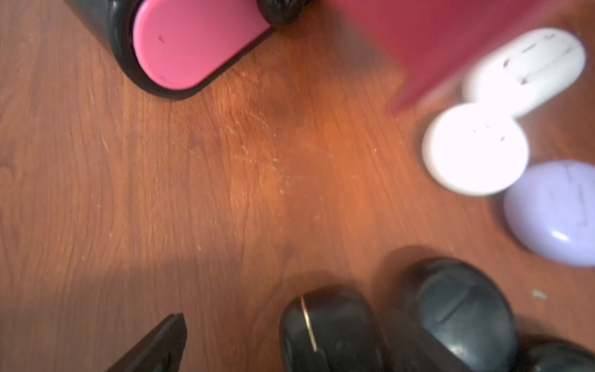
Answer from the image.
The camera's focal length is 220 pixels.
Query: How far away from the viewer does point (139, 191) sit?
Result: 5.5 inches or so.
Query: For point (465, 79) and point (87, 311), whose distance to the camera is larger?
Result: Point (465, 79), it's more distant.
Query: How much depth separates point (478, 134) from point (65, 17)?
Result: It's 2.6 inches deeper.
Query: how far away is point (546, 212) from point (478, 134)
Result: roughly 1.8 inches
